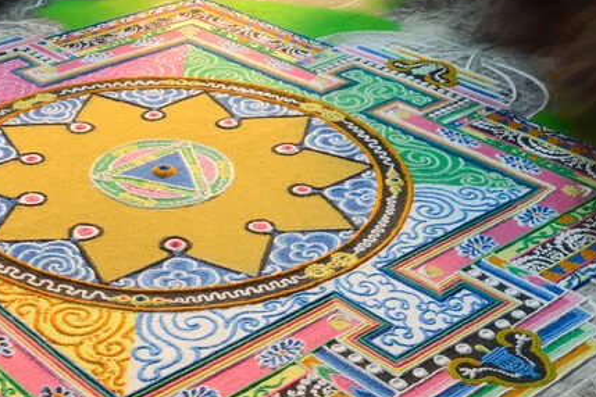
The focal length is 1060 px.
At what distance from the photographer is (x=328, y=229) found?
9.64 ft

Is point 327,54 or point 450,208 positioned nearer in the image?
point 450,208

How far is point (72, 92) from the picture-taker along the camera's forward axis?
3619 mm

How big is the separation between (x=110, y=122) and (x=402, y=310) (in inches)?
50.6

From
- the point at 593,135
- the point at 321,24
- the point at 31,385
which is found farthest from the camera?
the point at 321,24

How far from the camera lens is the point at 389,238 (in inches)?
115

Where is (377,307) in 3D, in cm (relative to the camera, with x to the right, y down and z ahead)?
(19, 26, 263)

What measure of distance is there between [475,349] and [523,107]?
142 centimetres

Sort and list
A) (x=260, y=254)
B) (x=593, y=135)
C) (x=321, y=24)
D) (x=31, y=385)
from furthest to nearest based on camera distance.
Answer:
(x=321, y=24) > (x=593, y=135) > (x=260, y=254) > (x=31, y=385)

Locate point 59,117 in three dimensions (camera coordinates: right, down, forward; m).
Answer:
(-0.79, -0.27, 3.45)

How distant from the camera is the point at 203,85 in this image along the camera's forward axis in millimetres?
3728

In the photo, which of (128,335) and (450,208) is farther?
(450,208)

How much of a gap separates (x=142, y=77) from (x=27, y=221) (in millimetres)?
1050

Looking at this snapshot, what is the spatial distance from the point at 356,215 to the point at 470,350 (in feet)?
2.07

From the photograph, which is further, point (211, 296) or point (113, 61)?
point (113, 61)

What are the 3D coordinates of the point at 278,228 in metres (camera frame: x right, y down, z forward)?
(-0.06, 0.08, 2.93)

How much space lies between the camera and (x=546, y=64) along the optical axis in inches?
159

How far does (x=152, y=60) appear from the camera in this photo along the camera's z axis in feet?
12.8

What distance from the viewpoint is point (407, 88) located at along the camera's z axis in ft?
12.5

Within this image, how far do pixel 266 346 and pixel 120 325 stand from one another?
35 cm

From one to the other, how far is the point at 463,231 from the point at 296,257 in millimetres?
486

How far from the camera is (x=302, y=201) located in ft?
10.0

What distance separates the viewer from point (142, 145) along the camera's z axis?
3.30 m
